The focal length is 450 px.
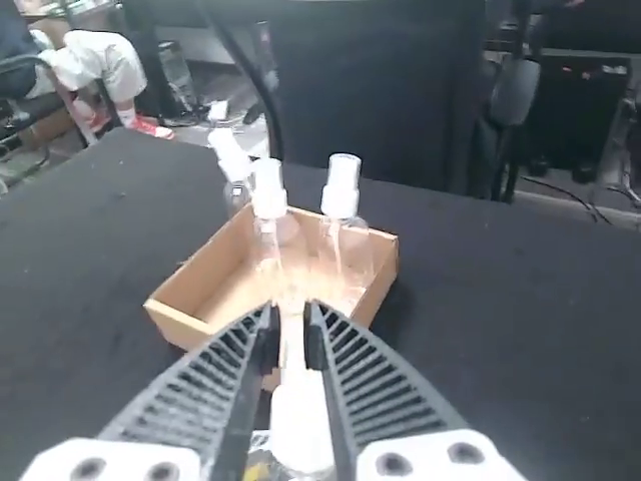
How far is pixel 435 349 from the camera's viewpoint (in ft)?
1.117

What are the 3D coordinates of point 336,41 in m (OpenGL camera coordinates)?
(0.030, 0.265, -0.622)

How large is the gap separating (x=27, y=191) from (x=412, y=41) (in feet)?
1.750

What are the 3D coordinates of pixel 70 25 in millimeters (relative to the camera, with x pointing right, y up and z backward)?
(-994, 856, -1855)

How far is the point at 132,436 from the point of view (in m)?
0.082

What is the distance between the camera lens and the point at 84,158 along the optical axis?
62.4 centimetres

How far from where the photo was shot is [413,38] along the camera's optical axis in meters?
0.592

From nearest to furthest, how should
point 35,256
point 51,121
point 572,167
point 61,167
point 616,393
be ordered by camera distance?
point 616,393, point 35,256, point 61,167, point 572,167, point 51,121

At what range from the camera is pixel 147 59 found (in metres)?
2.142

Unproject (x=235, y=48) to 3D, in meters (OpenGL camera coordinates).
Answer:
(-0.127, 0.302, -0.737)

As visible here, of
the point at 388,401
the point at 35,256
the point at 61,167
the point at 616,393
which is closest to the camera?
the point at 388,401

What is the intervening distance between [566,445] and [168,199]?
0.442 metres

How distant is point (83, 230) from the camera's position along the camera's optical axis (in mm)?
508

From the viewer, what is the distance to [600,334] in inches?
12.97

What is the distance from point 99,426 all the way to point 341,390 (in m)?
0.308

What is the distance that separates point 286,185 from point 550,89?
44.67 inches

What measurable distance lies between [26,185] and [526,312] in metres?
0.605

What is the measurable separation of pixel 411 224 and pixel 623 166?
53.70 inches

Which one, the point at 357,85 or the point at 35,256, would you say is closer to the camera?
the point at 35,256

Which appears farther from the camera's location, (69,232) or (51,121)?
(51,121)

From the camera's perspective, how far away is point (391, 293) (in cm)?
38.4

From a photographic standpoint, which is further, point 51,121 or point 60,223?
point 51,121

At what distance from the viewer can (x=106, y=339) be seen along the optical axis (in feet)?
1.283
